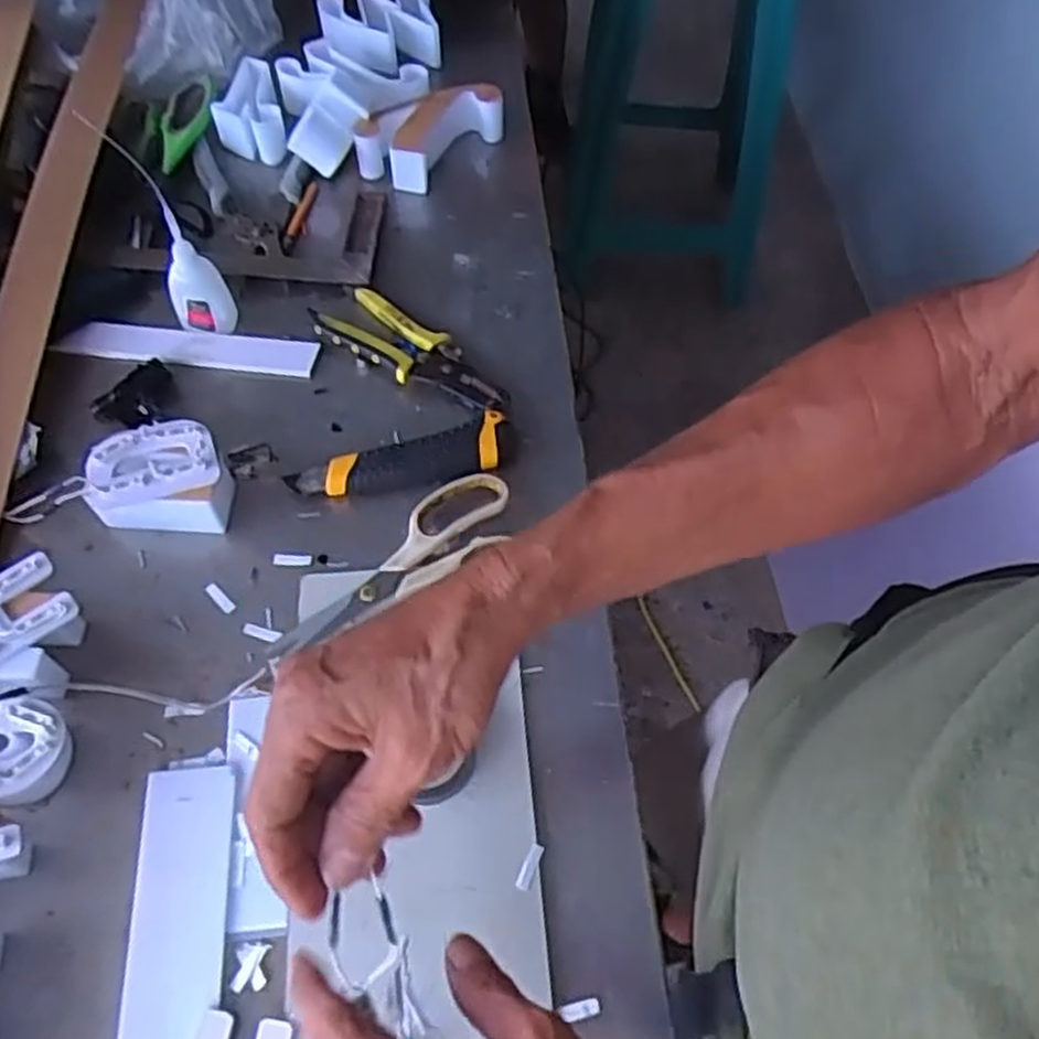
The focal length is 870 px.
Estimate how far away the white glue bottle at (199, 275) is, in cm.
65.6
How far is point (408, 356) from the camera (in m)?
0.661
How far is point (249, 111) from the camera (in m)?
0.782
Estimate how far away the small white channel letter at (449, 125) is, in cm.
78.7
